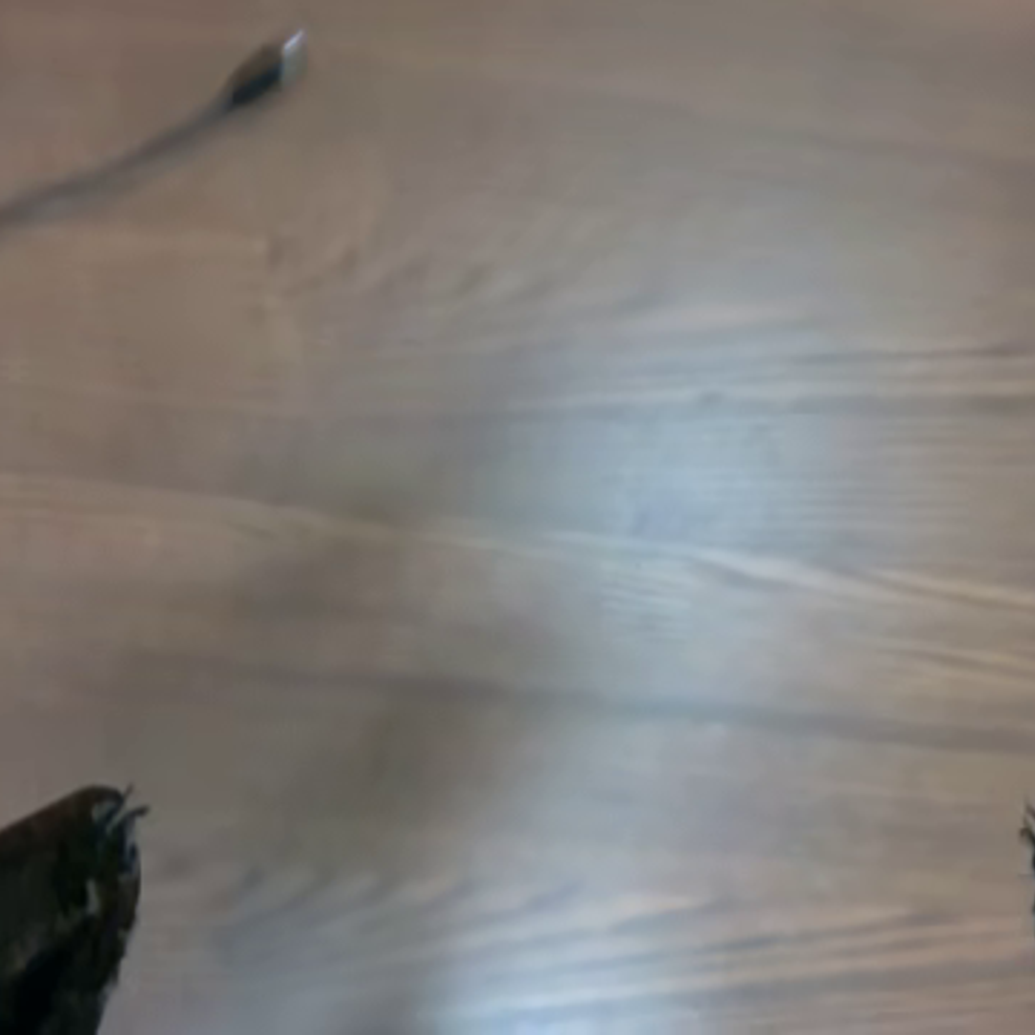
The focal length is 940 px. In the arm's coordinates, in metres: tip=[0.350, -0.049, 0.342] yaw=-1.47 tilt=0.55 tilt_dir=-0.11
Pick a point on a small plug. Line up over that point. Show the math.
Small plug: pixel (271, 67)
Where the gripper would land: (502, 647)
Error right in the picture ≈ -0.115 m
Error up in the picture ≈ 0.269 m
Picture right, in the arm's axes = (cos(yaw), sin(yaw)) = (cos(-1.47), sin(-1.47)) = (0.101, -0.995)
Picture up, in the arm's axes = (-sin(yaw), cos(yaw)) = (0.995, 0.101)
Move = error right × picture right + error up × picture up = -0.115 × (0.101, -0.995) + 0.269 × (0.995, 0.101) = (0.256, 0.142) m
Target = tip + move = (0.350, -0.049) + (0.256, 0.142) = (0.606, 0.093) m
Distance to move = √(0.256² + 0.142²) = 0.293 m
Lined up already (within 0.02 m)? 0.293 ≥ 0.02, so no
